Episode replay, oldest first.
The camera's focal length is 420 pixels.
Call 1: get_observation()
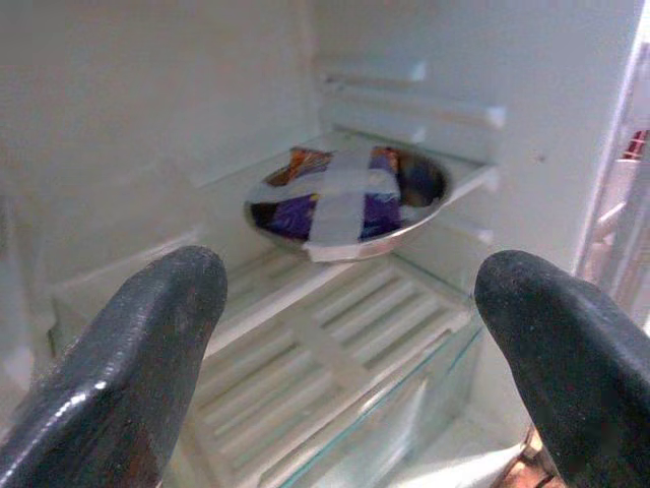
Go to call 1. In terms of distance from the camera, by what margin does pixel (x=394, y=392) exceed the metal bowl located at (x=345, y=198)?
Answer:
approximately 125 mm
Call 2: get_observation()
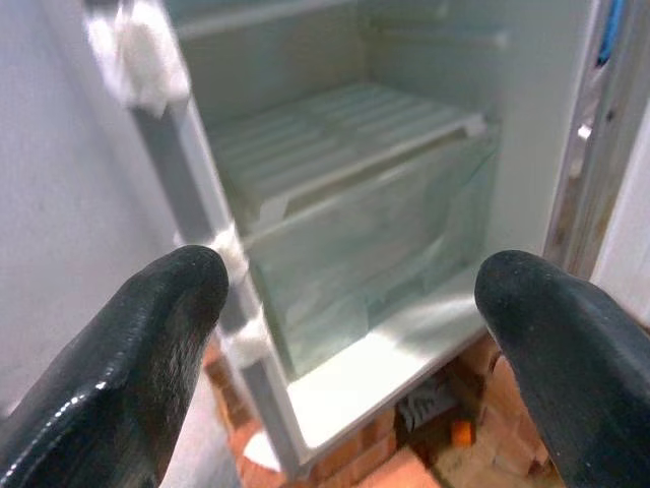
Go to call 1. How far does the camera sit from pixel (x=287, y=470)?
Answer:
approximately 366 mm
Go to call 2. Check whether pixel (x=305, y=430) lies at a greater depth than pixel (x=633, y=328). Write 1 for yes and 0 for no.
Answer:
1
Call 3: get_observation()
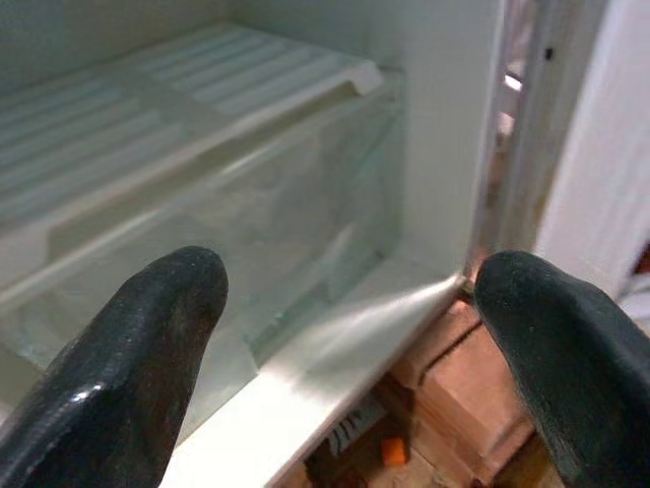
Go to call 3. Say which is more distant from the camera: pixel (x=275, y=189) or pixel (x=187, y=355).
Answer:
pixel (x=275, y=189)
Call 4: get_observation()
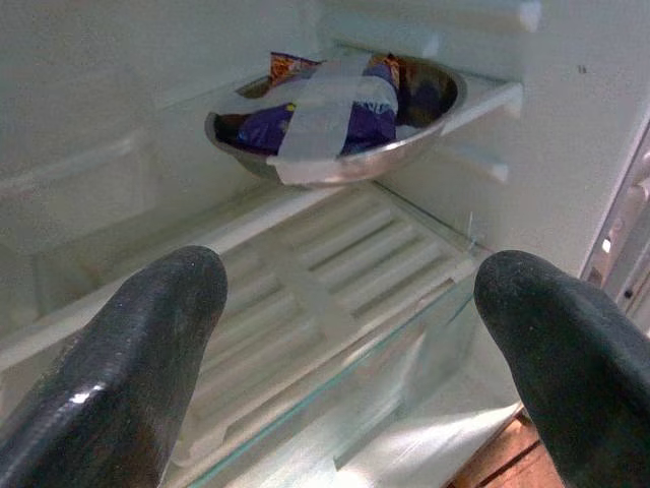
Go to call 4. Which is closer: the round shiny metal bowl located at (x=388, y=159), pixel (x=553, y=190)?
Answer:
the round shiny metal bowl located at (x=388, y=159)
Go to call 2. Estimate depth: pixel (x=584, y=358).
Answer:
approximately 65 mm
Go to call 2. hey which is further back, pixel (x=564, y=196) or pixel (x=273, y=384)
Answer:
pixel (x=564, y=196)
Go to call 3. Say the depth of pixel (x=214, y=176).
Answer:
approximately 267 mm
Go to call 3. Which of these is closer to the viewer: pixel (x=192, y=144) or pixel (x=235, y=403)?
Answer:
pixel (x=192, y=144)
